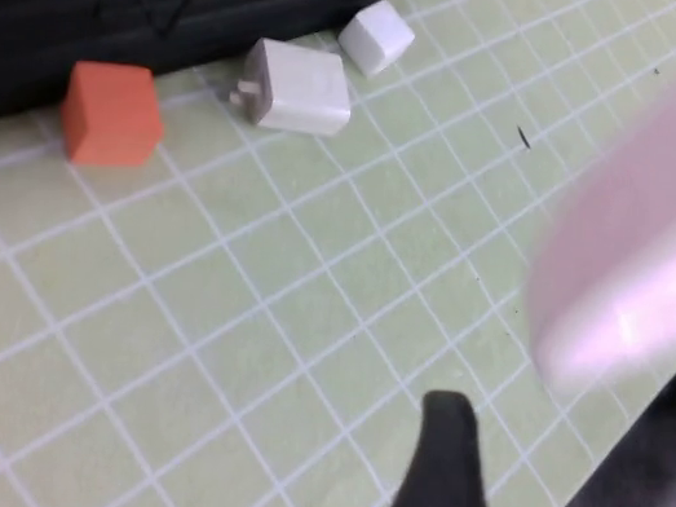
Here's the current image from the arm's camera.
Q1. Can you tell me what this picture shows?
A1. A pale green surface with a white grid holds a reddish-orange block, a silvery-grey block and a small white cube beside a black edge, with a blurry pink object and dark shapes close to the camera.

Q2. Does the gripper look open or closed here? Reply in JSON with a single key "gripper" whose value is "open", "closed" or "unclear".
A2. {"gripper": "unclear"}

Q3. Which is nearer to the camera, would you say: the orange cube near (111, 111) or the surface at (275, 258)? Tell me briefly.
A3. The orange cube near (111, 111), it seems.

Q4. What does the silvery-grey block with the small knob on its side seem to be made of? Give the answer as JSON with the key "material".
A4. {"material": "metal"}

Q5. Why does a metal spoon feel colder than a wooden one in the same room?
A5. Metal conducts heat away from your hand faster than wood does, so it feels colder even at the same temperature.

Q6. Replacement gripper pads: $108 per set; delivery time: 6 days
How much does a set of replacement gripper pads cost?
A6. A set of replacement gripper pads costs $108.

